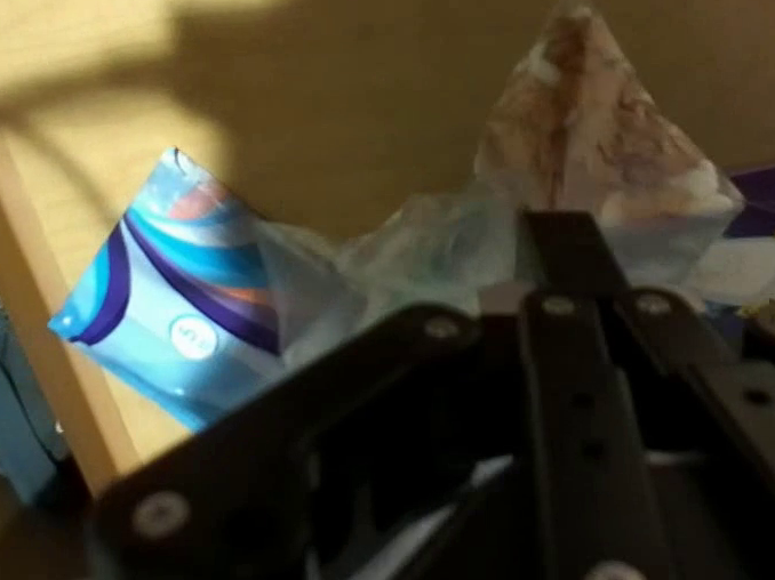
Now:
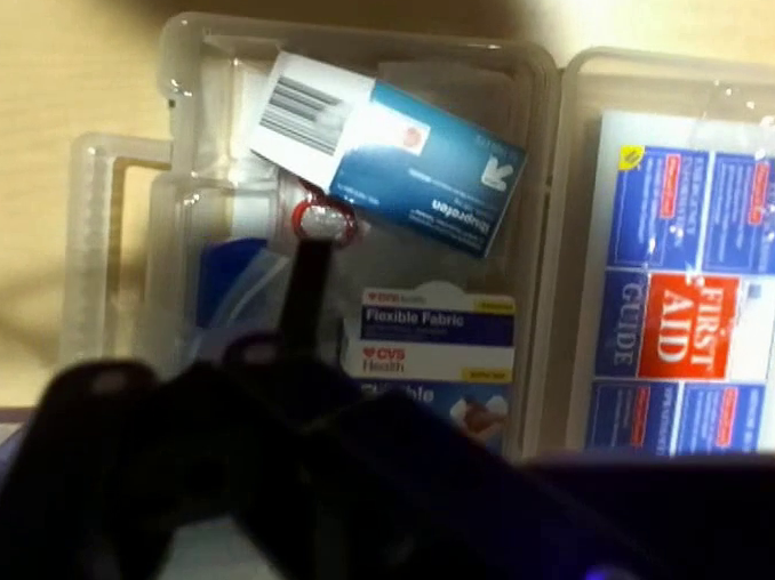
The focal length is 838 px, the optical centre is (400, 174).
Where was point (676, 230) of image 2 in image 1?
out of view
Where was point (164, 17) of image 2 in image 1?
out of view
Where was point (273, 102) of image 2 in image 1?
out of view
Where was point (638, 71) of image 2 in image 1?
out of view
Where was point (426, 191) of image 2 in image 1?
out of view
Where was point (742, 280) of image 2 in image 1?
out of view
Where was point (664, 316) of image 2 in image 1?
out of view
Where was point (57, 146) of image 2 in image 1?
out of view
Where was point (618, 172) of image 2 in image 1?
out of view
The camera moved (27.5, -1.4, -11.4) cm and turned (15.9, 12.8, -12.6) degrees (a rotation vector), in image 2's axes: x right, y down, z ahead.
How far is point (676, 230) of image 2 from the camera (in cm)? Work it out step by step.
In image 1: out of view, so can't triangulate
Depth by eye ≈ 40.9 cm
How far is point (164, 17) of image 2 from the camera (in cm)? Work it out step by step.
In image 1: out of view, so can't triangulate
Depth by eye ≈ 42.1 cm
